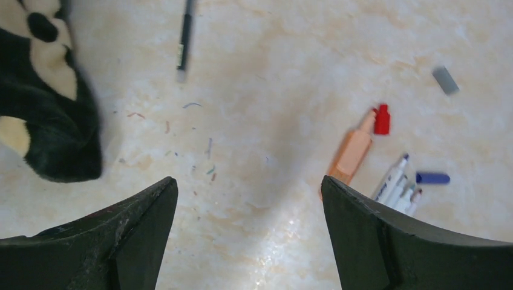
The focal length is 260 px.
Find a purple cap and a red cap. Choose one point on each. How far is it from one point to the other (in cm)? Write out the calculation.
Purple cap: pixel (426, 177), depth ≈ 27.7 cm
Red cap: pixel (382, 124), depth ≈ 28.1 cm
Gap across the image ≈ 7.4 cm
Depth gap = 28.1 - 27.7 = 0.4 cm
Total distance = sqrt(gap across the image^2 + depth gap^2) = sqrt(7.4^2 + 0.4^2) = 7.4 cm
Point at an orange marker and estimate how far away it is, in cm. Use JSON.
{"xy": [357, 143], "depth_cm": 28.0}
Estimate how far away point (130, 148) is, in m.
0.300
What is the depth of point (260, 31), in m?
0.304
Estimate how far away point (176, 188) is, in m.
0.148
